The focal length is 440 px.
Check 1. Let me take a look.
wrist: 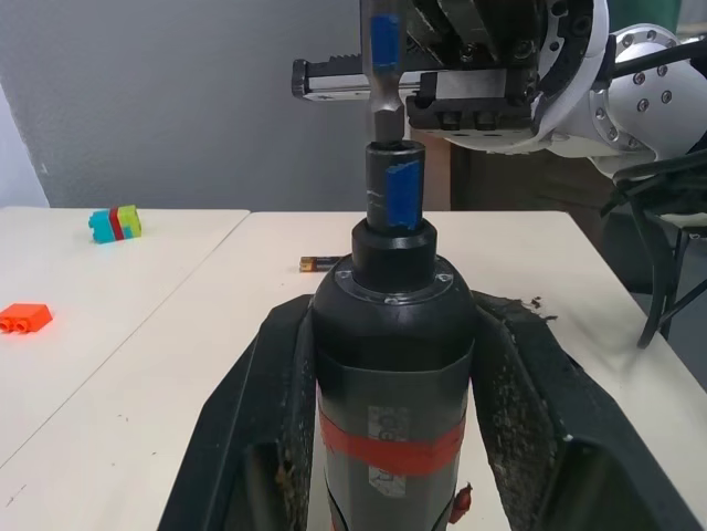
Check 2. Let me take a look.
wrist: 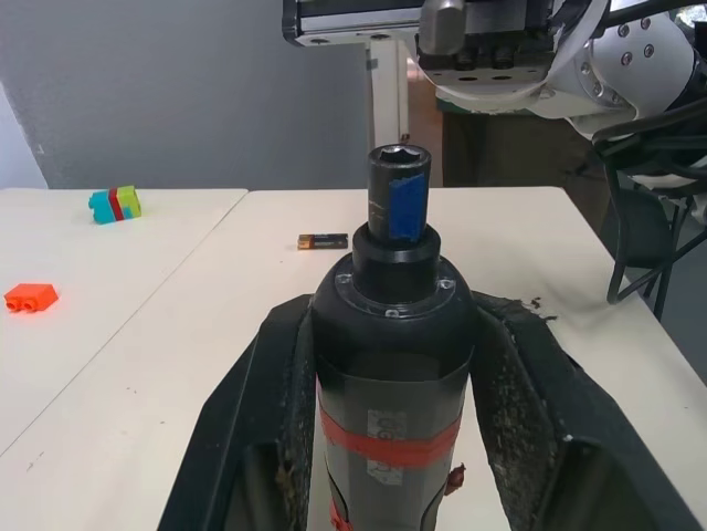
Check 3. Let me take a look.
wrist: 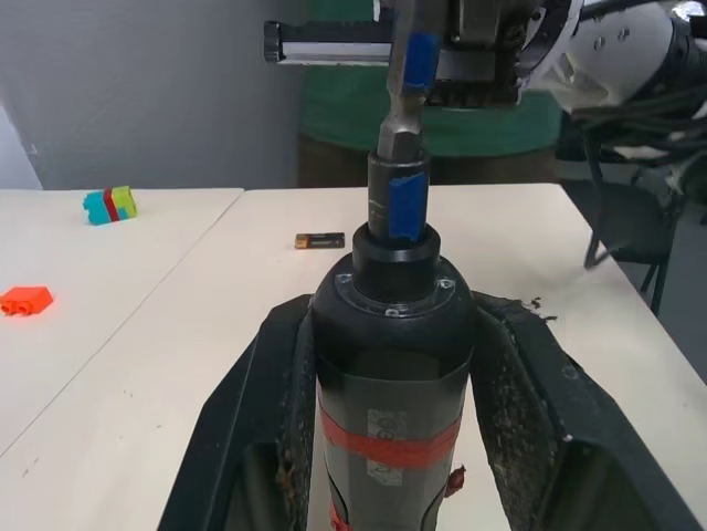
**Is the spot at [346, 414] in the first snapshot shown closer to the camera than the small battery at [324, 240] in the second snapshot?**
Yes

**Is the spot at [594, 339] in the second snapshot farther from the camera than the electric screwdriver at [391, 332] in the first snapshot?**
Yes

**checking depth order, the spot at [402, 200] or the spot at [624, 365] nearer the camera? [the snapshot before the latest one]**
The spot at [402, 200]

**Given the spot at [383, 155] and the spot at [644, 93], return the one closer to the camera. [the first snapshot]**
The spot at [383, 155]

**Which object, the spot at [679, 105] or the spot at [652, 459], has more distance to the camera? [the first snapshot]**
The spot at [679, 105]

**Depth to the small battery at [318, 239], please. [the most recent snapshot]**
17.4 inches

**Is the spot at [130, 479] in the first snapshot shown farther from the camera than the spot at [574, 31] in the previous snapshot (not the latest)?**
Yes

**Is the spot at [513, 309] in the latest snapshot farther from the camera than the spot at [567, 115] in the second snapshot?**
No

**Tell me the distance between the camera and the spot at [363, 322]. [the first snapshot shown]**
3.1 inches

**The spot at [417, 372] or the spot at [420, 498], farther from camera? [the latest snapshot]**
The spot at [420, 498]

